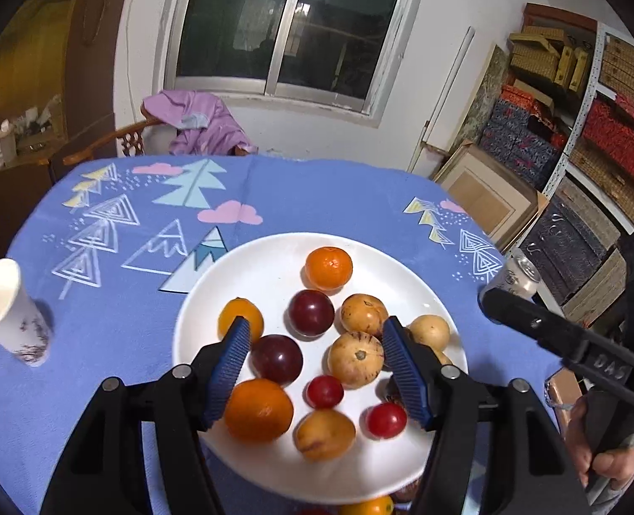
Operator: What's the camera's distance to the purple garment located at <198, 123>? Measure in millimeters. Tell me briefly.
Robot: Approximately 768mm.
Operator: Which is further into the scene, the spot at <476, 99> or the spot at <475, 360>? Tell me briefly.
Robot: The spot at <476, 99> is further.
Operator: What's the as-the-crow-flies distance from the white plate located at <278, 249> to the purple garment located at <198, 123>? Measure in millimeters. Tell me briefly.
Robot: Somewhere around 792mm.
Operator: What depth would a depth sensor at the camera report for the white plate located at <278, 249>? Measure in millimeters. Tell me briefly.
Robot: Roughly 264mm.
Operator: Could you work out the distance between the spot at <112, 345> and the spot at <475, 360>? Measure in millimeters. Tell me briefly.
Robot: Just about 382mm.
Operator: How far is the spot at <464, 412> from me, looking through this camera? Measure in millimeters. Tell me briefly.
Robot: That's 55mm.
Operator: How far off is the spot at <254, 111> from whoever took this picture? Measure in millimeters. Tell me briefly.
Robot: That's 1088mm.
Operator: Can you tell me which is farther away, the spot at <112, 345> or the spot at <96, 235>? Tell me briefly.
Robot: The more distant is the spot at <96, 235>.
